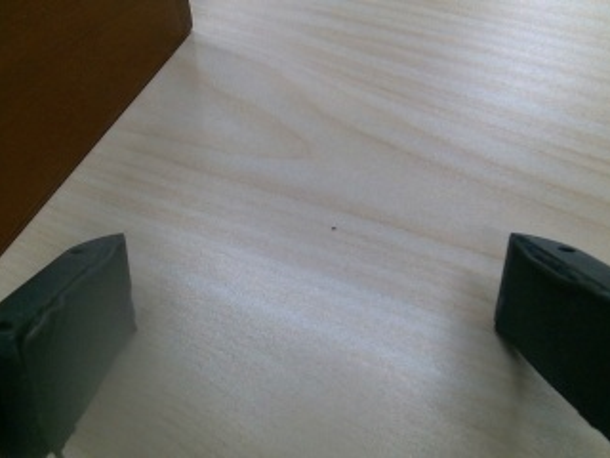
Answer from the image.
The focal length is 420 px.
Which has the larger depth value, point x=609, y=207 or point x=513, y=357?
Point x=609, y=207 sits farther back.
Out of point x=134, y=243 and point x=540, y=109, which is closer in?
Point x=134, y=243 sits closer.
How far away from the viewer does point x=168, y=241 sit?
Point x=168, y=241 sits about 4.2 inches away.
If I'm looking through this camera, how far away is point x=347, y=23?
Estimated at 5.8 inches.
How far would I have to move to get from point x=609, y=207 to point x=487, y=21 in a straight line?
About 3.1 inches, straight-line.
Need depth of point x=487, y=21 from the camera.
6.0 inches or so.
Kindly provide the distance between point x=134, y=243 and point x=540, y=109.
They're about 5.0 inches apart.
